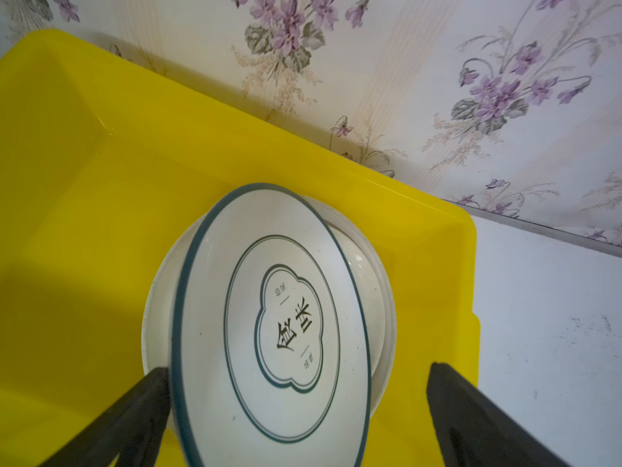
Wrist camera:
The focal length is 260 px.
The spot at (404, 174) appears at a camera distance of 35 centimeters.
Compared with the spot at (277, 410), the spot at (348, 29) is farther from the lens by 7 centimeters.
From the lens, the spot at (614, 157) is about 31 centimeters away.
